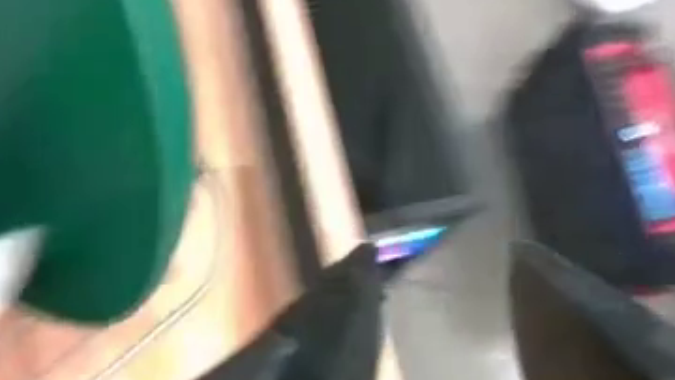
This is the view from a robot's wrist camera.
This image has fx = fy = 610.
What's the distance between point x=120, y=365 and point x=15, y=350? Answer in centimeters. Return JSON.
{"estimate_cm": 5}
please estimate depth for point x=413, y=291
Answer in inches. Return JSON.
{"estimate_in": 50}
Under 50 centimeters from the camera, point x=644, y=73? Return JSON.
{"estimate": false}
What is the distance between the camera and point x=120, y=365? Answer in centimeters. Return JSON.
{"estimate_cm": 32}
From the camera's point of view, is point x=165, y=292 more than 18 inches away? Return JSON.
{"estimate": false}
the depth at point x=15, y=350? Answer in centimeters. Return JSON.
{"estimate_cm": 32}
